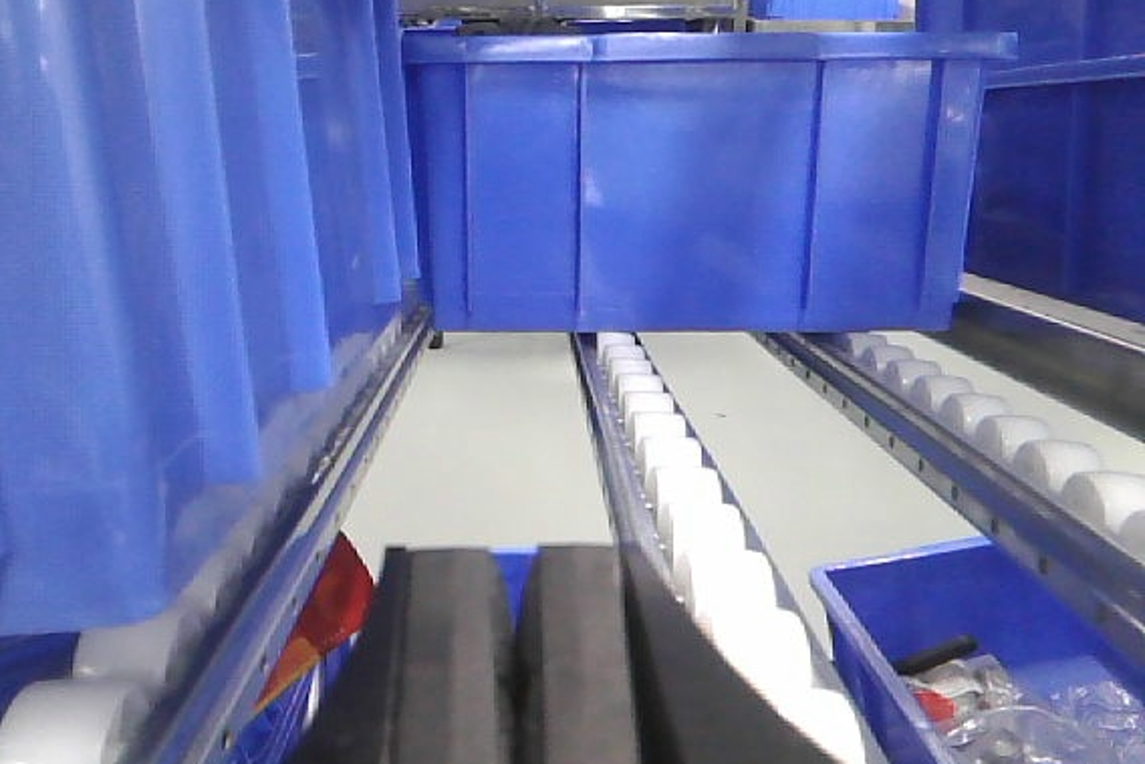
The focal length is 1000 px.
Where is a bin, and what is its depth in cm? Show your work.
Pixel: (613, 182)
Edges: (706, 328), (707, 34)
Size in pixels = sqrt((707 - 706)**2 + (328 - 34)**2) = 294 px
Real size ~ 17.1 cm
Distance = focal length * real size / size in pixels = 1000 * 17.1 / 294 = 58.2 cm
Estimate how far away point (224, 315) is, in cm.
22.3
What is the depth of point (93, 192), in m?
0.189
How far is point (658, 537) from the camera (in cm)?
35.0
